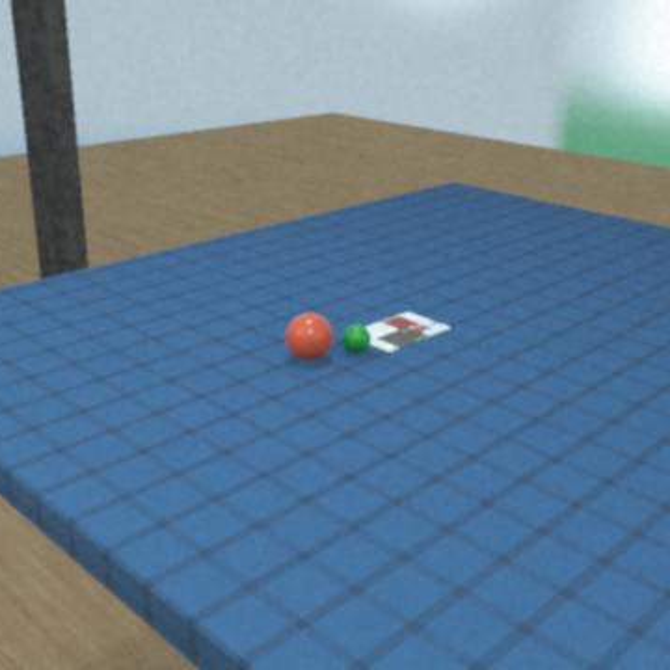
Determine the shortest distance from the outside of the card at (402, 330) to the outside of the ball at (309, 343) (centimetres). 4.4
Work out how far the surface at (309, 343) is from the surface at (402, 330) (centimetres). 12.3
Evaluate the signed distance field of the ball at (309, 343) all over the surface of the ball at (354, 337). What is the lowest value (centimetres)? 1.3
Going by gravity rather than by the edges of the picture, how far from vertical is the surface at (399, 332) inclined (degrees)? 90
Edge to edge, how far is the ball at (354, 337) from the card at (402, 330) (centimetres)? 1.1
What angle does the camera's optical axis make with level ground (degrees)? 22
